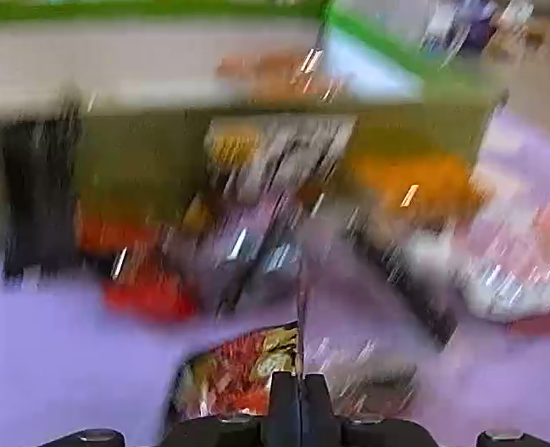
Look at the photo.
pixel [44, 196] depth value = 24.1 cm
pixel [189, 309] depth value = 24.2 cm
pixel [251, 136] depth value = 26.1 cm
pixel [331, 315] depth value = 25.7 cm
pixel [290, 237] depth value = 24.8 cm
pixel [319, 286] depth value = 27.1 cm
